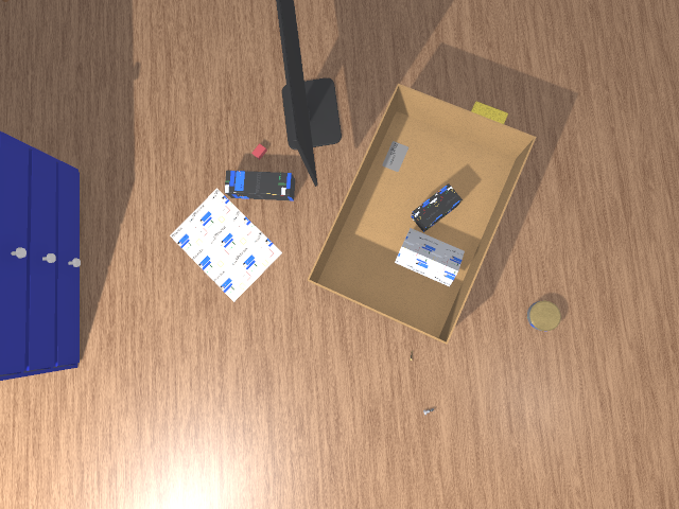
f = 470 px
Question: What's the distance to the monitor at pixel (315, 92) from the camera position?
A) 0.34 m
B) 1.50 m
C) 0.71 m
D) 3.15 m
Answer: B) 1.50 m

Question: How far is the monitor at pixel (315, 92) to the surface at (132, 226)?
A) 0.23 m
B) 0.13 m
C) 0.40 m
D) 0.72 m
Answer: D) 0.72 m

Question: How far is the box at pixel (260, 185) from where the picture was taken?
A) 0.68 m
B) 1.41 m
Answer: B) 1.41 m

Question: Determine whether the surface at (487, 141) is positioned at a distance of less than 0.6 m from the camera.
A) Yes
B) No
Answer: B) No

